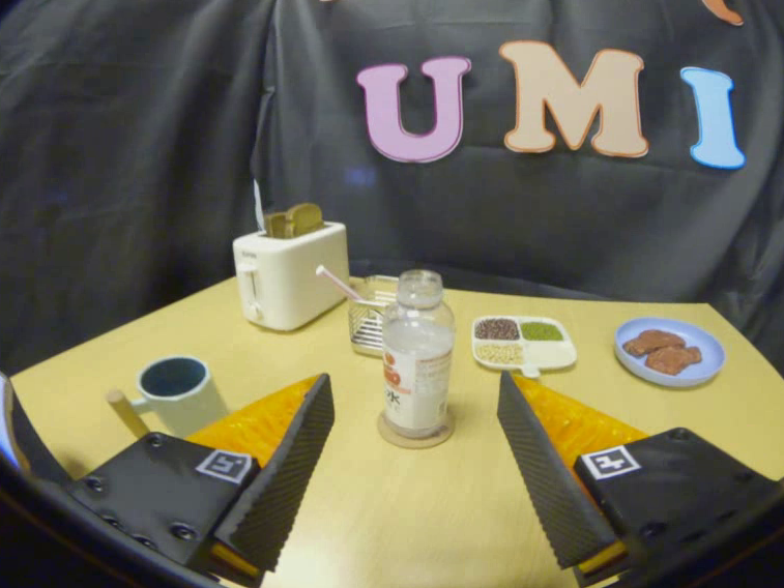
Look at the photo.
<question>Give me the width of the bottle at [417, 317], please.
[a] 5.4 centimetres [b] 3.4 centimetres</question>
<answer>a</answer>
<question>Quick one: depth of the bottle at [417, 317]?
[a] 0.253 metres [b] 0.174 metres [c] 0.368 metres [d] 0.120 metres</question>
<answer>a</answer>
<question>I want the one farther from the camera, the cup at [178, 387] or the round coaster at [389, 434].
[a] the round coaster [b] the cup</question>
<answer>a</answer>
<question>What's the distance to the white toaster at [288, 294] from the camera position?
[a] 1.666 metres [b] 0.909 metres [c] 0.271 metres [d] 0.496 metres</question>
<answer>d</answer>
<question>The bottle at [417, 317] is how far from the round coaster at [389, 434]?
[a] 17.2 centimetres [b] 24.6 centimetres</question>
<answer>a</answer>
